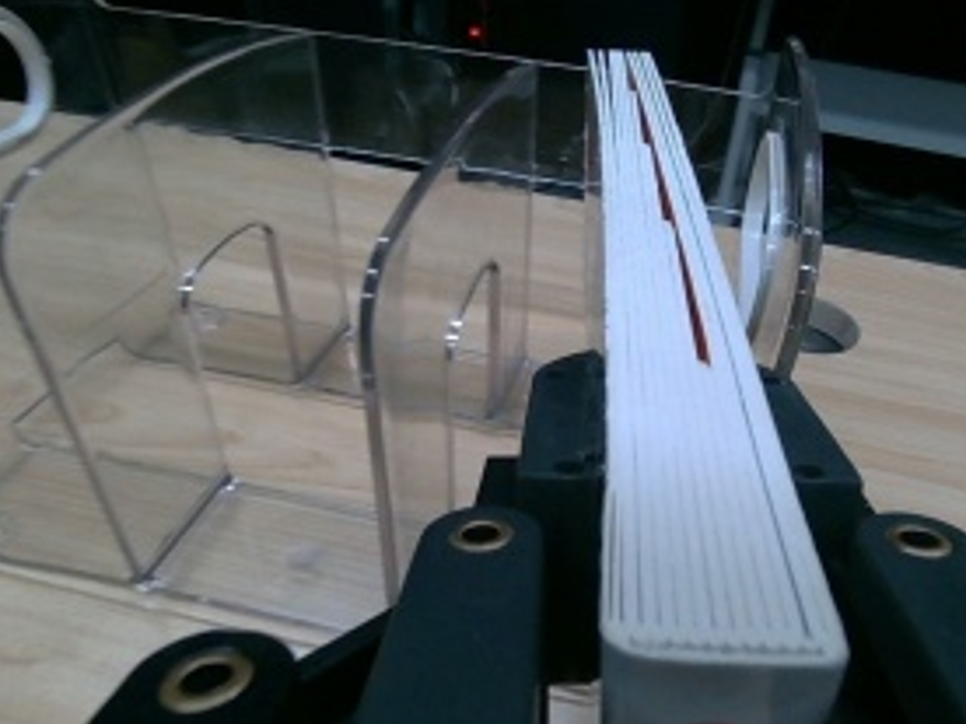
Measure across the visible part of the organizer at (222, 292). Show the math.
True size ≈ 17.0 cm
Opposite edges: (154, 592), (249, 26)
Size in pixels = √((249 − 154)² + (592 − 26)²) = 574 px
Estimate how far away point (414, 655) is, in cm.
5.9
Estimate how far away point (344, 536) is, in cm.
24.5
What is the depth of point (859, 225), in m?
1.92
